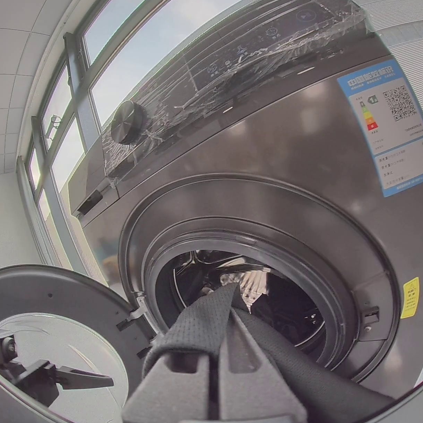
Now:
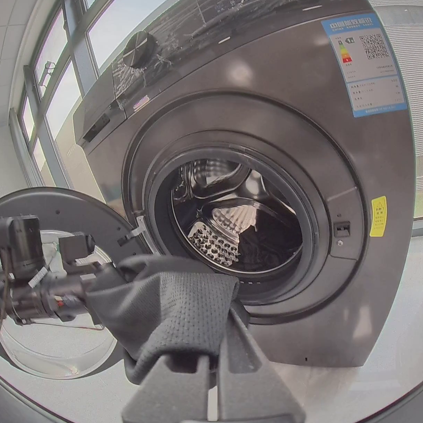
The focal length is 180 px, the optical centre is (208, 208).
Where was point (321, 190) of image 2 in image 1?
[345, 279]
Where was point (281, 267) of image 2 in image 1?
[302, 344]
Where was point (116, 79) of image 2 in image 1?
[106, 154]
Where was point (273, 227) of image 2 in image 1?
[288, 292]
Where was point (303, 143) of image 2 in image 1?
[323, 230]
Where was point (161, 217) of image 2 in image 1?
[162, 296]
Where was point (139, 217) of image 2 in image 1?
[140, 297]
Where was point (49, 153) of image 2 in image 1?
[53, 204]
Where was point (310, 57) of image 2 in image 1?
[326, 126]
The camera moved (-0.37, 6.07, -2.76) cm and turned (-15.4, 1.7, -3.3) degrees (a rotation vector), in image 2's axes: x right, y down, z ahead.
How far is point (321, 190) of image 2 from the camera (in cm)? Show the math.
Match in image 1: (345, 279)
Lens distortion: too large to triangulate
Depth by eye ~ 20.1 cm
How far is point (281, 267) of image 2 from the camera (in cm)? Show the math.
Match in image 1: (302, 344)
Lens distortion: too large to triangulate
Depth by eye ~ 35.7 cm
